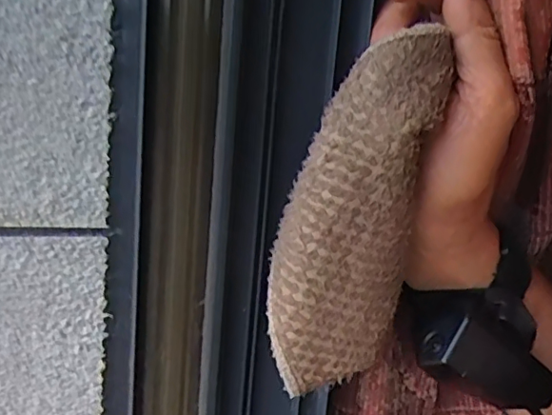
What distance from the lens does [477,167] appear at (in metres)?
0.243

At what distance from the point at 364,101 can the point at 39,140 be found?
0.145 metres

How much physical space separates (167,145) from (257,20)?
0.220 ft

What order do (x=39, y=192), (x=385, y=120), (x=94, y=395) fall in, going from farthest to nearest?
(x=94, y=395) → (x=39, y=192) → (x=385, y=120)

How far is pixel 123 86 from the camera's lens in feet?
0.869

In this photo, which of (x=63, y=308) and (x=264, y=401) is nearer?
(x=63, y=308)

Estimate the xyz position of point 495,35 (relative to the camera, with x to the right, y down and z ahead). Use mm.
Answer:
(91, -71, 239)

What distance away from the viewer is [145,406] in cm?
28.6

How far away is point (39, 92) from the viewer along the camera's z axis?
25.6cm

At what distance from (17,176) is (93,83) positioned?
0.178ft

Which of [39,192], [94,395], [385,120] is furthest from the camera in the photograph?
[94,395]

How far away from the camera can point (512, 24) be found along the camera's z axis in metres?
0.242

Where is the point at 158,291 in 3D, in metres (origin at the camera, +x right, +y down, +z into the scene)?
(-0.055, 0.040, 0.272)

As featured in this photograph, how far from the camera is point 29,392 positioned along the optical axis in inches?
11.32

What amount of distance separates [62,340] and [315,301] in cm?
13.2

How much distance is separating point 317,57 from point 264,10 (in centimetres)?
3.3

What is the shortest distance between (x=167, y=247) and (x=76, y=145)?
0.205ft

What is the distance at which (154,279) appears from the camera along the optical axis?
0.270m

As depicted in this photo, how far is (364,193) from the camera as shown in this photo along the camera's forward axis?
0.760ft

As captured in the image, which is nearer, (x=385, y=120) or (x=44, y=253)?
(x=385, y=120)

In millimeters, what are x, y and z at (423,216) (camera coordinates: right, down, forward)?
(64, 4, 252)

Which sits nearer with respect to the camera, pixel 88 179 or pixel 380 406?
pixel 88 179

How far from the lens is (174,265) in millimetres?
271
